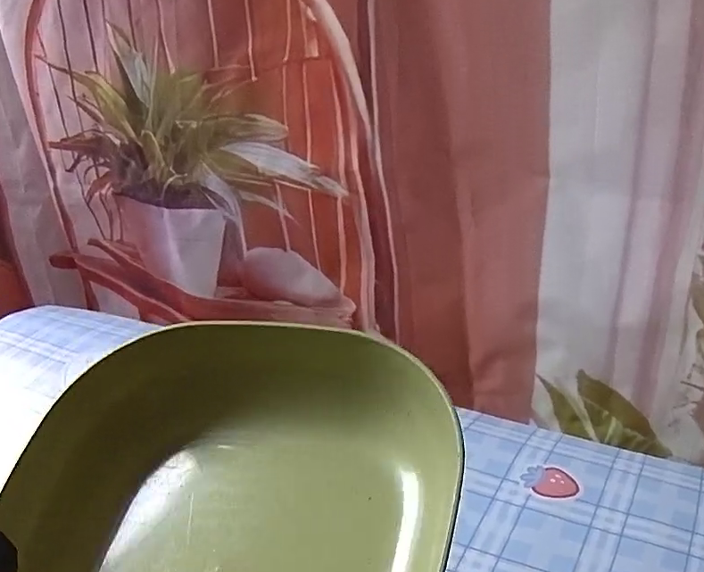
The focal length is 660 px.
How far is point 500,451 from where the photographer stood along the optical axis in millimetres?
352

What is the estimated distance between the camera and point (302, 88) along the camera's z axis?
43.9cm

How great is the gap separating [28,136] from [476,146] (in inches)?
19.89

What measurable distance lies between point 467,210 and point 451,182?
0.021 meters

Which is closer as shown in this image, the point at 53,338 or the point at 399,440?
the point at 399,440

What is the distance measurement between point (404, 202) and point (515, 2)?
15.9cm

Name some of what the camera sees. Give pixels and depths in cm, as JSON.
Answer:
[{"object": "plate", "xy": [238, 504], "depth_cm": 17.0}, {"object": "printed curtain backdrop", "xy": [542, 85], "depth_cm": 35.3}]

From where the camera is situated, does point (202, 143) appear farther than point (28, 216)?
No

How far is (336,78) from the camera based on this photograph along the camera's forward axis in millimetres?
419

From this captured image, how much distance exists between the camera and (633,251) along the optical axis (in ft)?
1.207

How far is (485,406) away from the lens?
49.4cm

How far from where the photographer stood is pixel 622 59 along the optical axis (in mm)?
319

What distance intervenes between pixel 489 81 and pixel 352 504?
28.2cm

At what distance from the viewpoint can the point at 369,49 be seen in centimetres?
39.8

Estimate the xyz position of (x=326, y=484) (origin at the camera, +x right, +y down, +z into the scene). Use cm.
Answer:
(-0.7, 5.1, 16.8)

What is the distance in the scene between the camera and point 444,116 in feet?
1.299

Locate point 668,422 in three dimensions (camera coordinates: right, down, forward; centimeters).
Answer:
(21.2, 8.5, 40.4)

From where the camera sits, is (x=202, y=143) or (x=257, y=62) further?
(x=202, y=143)
